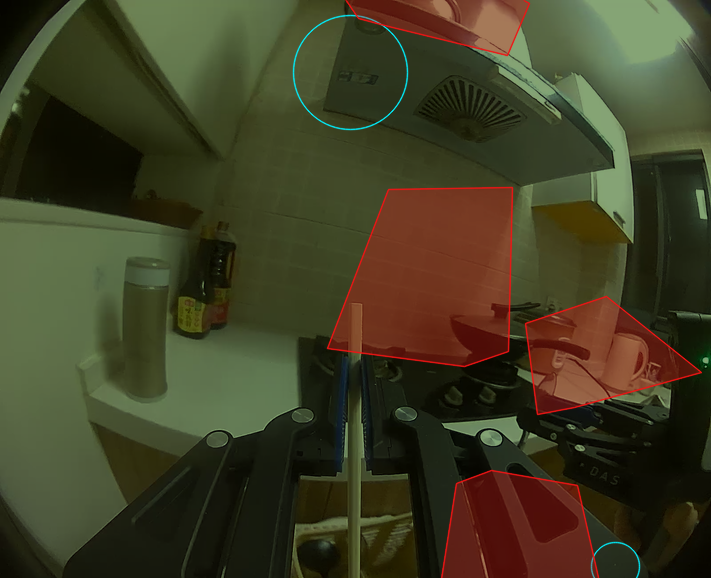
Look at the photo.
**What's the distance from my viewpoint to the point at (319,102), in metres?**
0.784m.

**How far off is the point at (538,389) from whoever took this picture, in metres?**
0.680m.

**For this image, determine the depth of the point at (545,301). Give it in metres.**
1.120m.

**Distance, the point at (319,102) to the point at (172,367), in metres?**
0.918m.

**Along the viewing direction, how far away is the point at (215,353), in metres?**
0.539m.

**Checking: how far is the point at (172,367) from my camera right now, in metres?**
0.415m.

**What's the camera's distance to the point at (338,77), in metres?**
0.591m.

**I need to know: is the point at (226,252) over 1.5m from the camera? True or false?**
False.

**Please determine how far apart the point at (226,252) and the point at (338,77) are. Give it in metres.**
0.592m.

